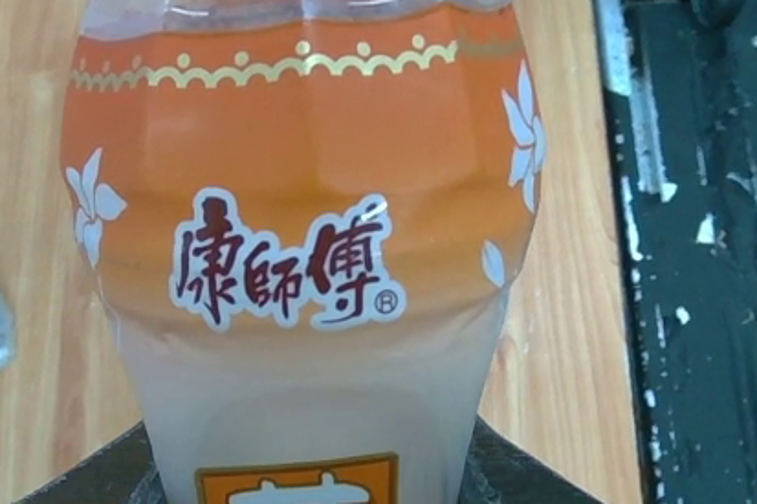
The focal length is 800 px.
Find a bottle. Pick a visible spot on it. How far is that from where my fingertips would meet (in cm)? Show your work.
Where the fingertips would meet: pixel (318, 381), depth ≈ 14.9 cm
Bottle: pixel (303, 129), depth ≈ 6.8 cm
Forward = object depth - fingertip depth = 6.8 - 14.9 = -8.1 cm
Right of the fingertips ≈ -0.1 cm
Down from the fingertips ≈ -3.1 cm
Distance = √(forward² + right² + down²) = √((-8.1)² + (-0.1)² + (-3.1)²) = 8.7 cm
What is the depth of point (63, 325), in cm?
39.1
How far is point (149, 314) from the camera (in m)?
0.07
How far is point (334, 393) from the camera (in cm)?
7.4
